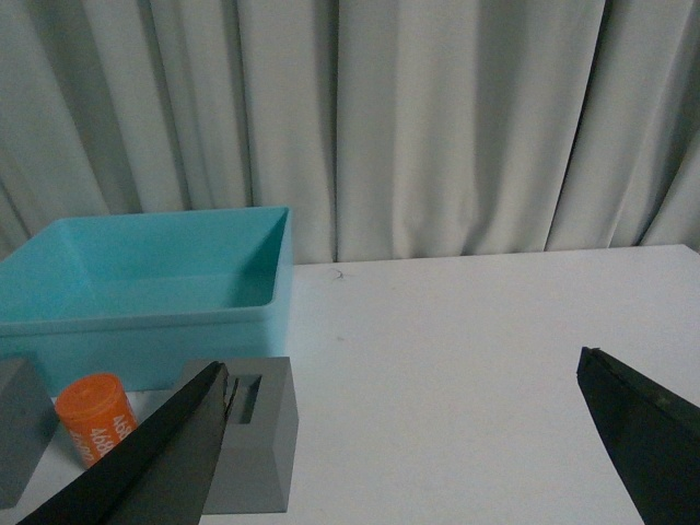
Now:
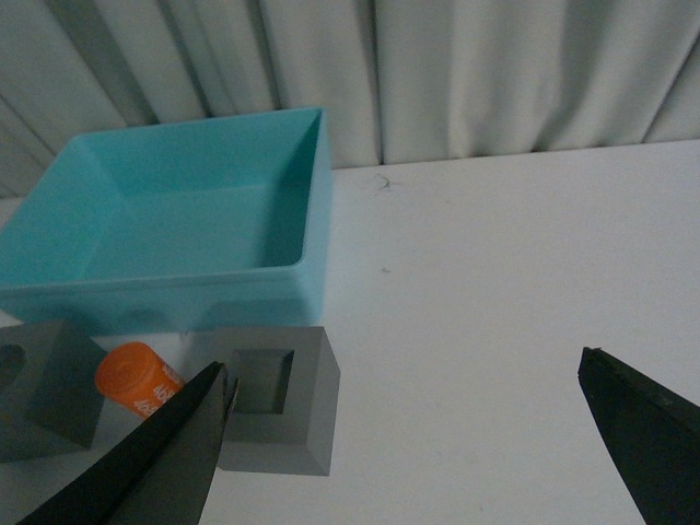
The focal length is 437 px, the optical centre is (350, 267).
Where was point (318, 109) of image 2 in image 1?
[286, 208]
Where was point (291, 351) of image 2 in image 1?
[259, 376]
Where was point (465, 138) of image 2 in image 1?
[406, 242]
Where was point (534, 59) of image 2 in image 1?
[455, 180]
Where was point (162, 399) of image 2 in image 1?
[119, 433]
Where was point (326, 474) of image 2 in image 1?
[284, 509]
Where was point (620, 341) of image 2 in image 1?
[548, 388]
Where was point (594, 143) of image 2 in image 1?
[509, 250]
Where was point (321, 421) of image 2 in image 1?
[284, 443]
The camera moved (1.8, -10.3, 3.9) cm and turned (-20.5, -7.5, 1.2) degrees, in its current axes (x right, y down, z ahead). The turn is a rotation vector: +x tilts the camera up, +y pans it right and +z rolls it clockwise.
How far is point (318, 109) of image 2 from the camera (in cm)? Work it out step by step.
Match in image 1: (286, 208)
Lens distortion: small
With the camera's turn undone = (286, 208) rotated by (20.5, 7.5, -1.2) degrees = (337, 35)
Shift in y = 35 − 109 = -74 px
Pixels from centre = 35 − 267 = -232 px
Depth = (focal length × move down − pixels from centre × move ahead) / shift = (437 × (-10.3) − (-232) × 3.9) / (-74) = (-4501.1 − (-904.8)) / (-74) = -3596.3 / (-74) = 48.6 cm
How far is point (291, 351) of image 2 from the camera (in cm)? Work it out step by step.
Match in image 1: (259, 376)
Lens distortion: small
With the camera's turn undone = (259, 376) rotated by (20.5, 7.5, -1.2) degrees = (320, 218)
Shift in y = 218 − 351 = -133 px
Pixels from centre = 218 − 267 = -49 px
Depth = (focal length × move down − pixels from centre × move ahead) / shift = (437 × (-10.3) − (-49) × 3.9) / (-133) = (-4501.1 − (-191.1)) / (-133) = -4310 / (-133) = 32.4 cm
